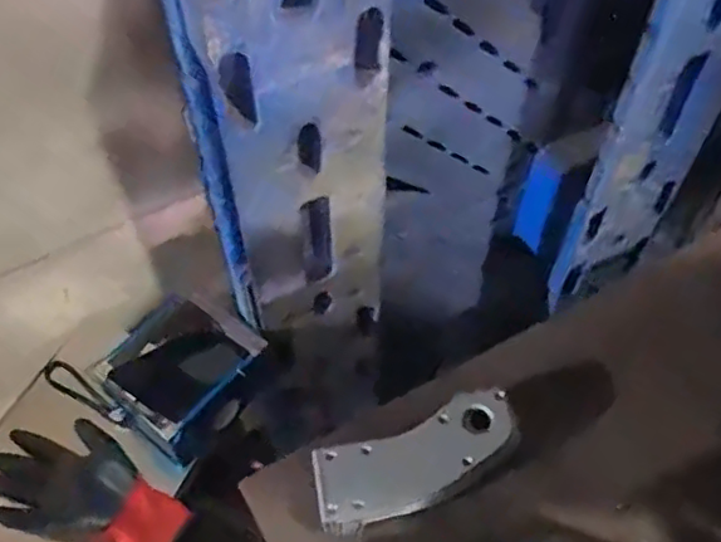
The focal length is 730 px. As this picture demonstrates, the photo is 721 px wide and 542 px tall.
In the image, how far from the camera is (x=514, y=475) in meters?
0.673

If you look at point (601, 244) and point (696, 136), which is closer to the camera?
point (696, 136)

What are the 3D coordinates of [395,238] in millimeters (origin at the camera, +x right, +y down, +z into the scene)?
(44, -43, 975)

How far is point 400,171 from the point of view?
2.908 feet

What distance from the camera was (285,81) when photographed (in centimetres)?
55.1

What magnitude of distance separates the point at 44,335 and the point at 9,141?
0.754 feet

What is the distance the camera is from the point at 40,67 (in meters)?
0.796

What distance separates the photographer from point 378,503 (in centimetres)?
59.3

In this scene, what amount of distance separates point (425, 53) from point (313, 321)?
30.2cm

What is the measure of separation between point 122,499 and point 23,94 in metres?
0.459

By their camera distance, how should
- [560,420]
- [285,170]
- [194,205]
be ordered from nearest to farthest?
[285,170] < [560,420] < [194,205]

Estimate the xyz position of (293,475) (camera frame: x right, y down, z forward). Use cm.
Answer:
(-6.0, 18.2, 64.4)

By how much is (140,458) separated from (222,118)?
1.269 feet

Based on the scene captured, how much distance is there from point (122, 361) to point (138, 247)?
155 millimetres

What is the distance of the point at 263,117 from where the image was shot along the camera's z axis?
563mm

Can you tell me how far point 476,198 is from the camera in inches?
39.53

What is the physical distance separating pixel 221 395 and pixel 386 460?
0.730 feet

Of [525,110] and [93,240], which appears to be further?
[525,110]

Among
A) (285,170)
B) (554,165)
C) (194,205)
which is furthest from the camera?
(554,165)

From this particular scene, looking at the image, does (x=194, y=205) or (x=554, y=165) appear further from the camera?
(x=554, y=165)

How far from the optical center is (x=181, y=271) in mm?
913

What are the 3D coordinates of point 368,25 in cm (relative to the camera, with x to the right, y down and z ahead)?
(0.5, -18.1, 55.2)

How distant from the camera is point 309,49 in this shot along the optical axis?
542 mm
